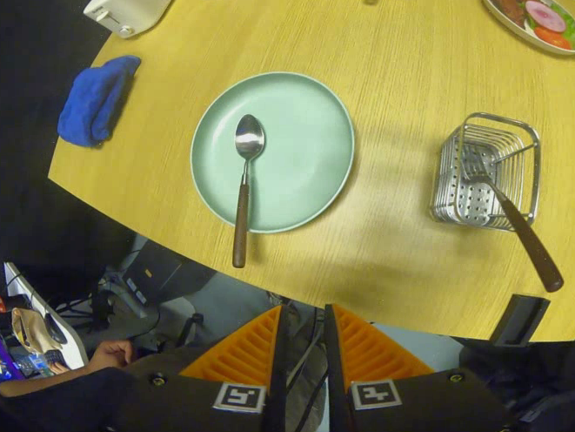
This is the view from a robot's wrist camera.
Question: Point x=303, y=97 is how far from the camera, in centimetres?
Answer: 32.3 centimetres.

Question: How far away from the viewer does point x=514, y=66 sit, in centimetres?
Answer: 24.0 centimetres.

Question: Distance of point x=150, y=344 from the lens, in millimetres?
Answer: 1301 millimetres.

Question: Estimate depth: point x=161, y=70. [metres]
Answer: 0.422 metres.

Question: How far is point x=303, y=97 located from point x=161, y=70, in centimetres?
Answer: 30.3 centimetres.

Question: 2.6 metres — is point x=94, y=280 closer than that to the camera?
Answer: Yes.

